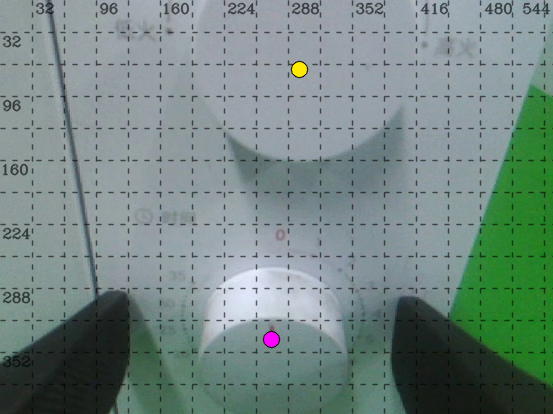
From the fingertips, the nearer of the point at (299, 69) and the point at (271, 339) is the point at (271, 339).
